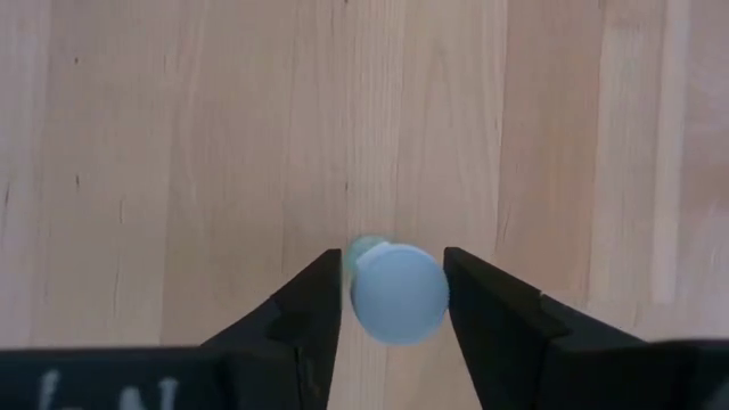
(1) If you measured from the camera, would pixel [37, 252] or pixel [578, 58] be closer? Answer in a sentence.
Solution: I'd say pixel [37, 252].
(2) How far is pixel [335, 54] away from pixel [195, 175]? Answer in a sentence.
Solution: The distance is about 3.1 inches.
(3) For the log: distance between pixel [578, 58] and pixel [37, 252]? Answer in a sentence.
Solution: I get 9.7 inches.
